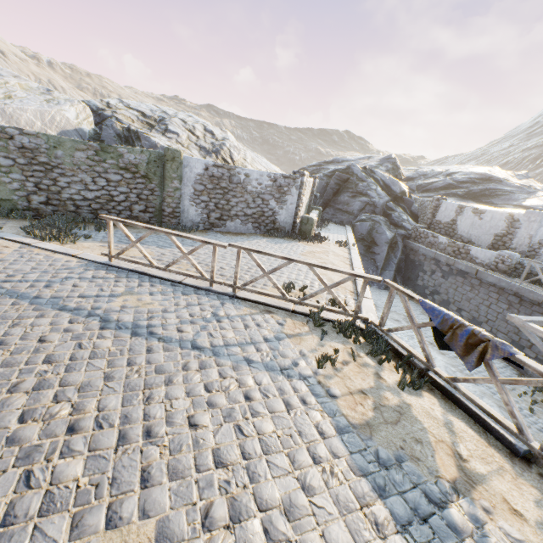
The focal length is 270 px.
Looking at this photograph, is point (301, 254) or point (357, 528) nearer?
point (357, 528)

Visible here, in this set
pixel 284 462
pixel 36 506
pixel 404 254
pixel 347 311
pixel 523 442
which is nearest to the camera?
pixel 36 506

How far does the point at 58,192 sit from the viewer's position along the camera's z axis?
10.0 meters

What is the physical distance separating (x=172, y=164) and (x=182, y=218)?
2.23m

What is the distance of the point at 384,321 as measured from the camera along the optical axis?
582cm

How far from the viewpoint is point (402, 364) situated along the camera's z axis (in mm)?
4750

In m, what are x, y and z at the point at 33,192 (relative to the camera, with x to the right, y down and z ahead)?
(-8.54, -2.85, 9.74)

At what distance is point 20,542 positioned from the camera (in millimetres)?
2074

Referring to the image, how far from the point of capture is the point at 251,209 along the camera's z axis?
1295cm

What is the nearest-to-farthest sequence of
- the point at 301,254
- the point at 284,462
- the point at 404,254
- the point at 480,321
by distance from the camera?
1. the point at 284,462
2. the point at 301,254
3. the point at 480,321
4. the point at 404,254

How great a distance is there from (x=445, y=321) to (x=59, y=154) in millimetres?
12622

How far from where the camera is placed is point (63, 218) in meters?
9.88

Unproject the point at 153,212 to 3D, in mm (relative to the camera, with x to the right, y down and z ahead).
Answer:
(-4947, -2482, 11430)

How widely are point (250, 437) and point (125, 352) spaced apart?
7.68 feet

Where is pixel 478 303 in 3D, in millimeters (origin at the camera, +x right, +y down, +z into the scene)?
(10607, 1627, 13883)

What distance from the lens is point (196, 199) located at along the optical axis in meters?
11.9

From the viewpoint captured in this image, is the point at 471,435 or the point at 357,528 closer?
the point at 357,528

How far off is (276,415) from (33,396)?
294 centimetres

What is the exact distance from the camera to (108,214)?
10.8 m

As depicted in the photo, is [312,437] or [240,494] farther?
[312,437]

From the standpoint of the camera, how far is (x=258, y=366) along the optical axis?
172 inches

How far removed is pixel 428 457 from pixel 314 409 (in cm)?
144

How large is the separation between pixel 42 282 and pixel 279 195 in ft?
32.5
